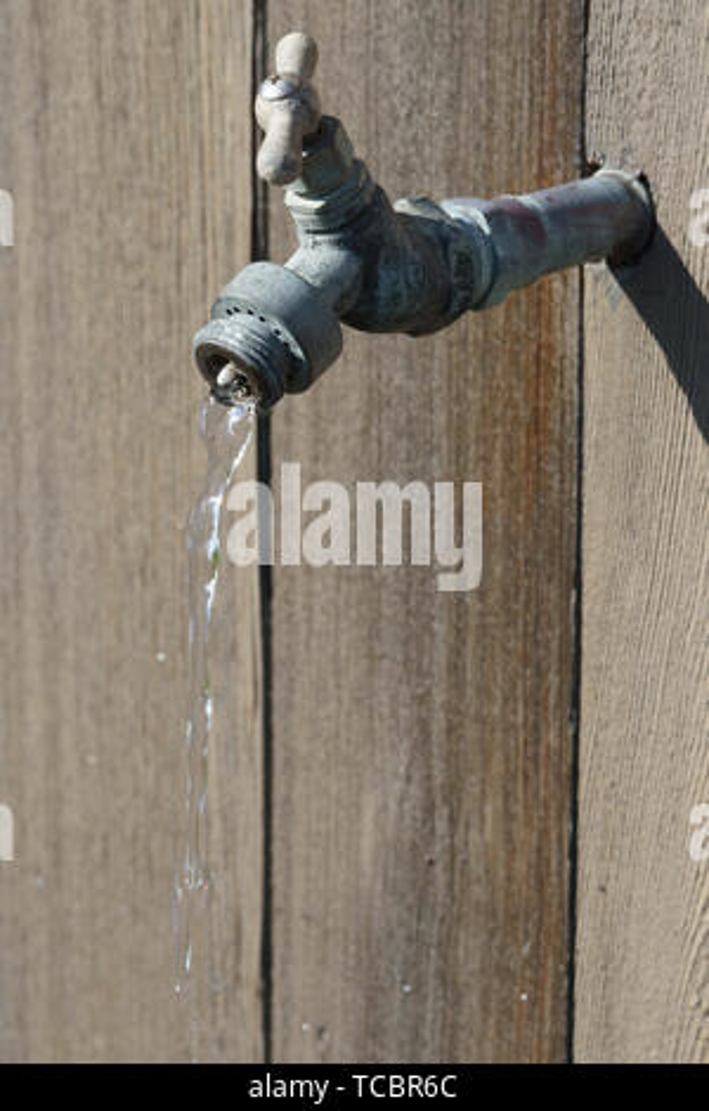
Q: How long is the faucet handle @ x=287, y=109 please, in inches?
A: ~1.8 inches
